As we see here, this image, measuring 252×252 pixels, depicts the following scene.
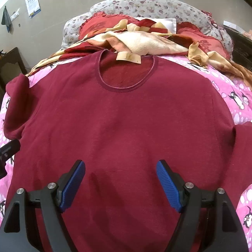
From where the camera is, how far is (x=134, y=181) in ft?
0.407

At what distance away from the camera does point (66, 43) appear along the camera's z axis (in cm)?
67.4

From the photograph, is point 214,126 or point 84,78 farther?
point 84,78

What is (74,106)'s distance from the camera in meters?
0.178

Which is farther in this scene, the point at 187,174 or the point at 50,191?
the point at 187,174

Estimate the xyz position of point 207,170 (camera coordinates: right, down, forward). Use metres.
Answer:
(0.100, 0.053, 0.113)

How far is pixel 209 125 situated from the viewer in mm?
137

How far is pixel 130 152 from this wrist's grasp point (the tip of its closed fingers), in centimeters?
1.6

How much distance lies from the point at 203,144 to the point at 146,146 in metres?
0.076

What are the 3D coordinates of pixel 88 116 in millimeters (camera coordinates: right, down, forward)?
(-54, -14, 168)

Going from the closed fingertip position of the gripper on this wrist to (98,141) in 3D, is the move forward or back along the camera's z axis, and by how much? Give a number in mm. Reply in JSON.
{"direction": "forward", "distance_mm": 21}

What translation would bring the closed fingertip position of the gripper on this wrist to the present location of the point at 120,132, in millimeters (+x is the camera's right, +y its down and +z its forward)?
(-3, -33, 23)

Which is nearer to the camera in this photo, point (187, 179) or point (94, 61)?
point (187, 179)

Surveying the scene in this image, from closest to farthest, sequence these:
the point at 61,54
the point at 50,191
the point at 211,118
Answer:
the point at 50,191 → the point at 211,118 → the point at 61,54

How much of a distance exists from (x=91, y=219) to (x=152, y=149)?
11.2 centimetres

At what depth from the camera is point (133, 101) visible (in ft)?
0.555

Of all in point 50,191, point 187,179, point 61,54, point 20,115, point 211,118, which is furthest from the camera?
point 61,54

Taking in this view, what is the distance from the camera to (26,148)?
0.154 m

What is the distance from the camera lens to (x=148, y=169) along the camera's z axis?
128 mm

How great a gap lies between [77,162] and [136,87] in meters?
0.136

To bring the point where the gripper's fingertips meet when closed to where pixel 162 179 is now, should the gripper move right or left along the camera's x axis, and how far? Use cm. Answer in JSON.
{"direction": "right", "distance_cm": 3.7}

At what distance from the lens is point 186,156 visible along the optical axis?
0.410 ft

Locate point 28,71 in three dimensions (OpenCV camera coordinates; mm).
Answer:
(-1387, -801, 1149)

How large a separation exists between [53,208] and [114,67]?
0.225m

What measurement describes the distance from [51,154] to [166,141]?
6.28 inches

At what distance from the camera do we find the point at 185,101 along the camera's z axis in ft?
0.512

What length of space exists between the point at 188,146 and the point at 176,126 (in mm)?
30
